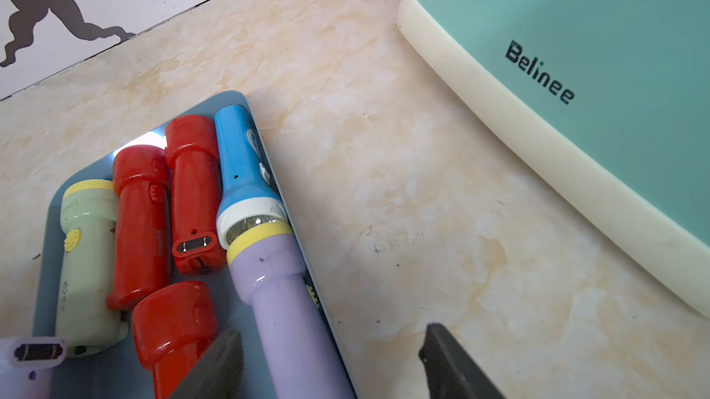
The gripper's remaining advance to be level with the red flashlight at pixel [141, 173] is 17 centimetres.
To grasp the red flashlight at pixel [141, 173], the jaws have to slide left.
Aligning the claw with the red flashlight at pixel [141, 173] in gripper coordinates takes 16 centimetres to the left and 3 centimetres down.
